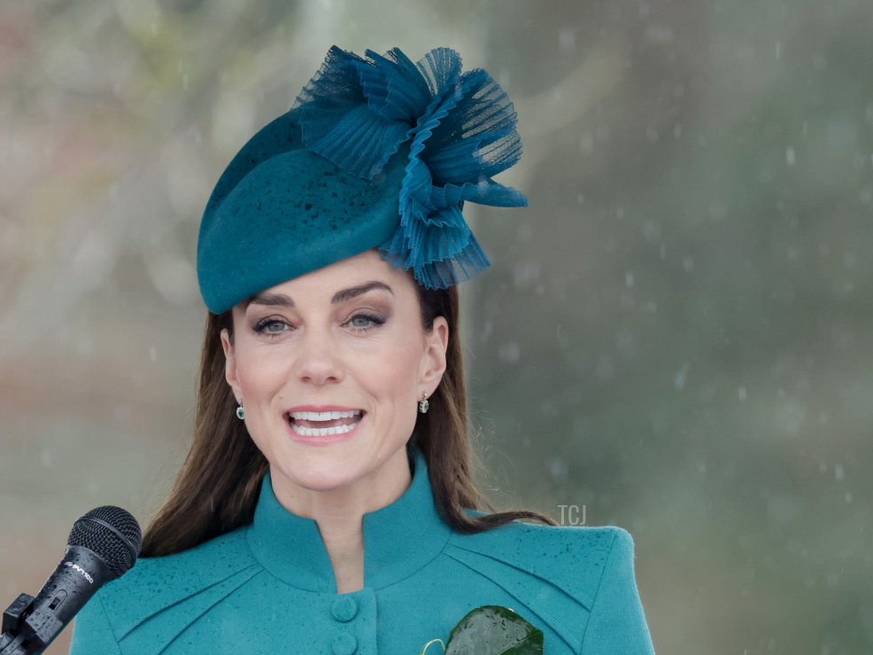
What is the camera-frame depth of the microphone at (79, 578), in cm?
966.4
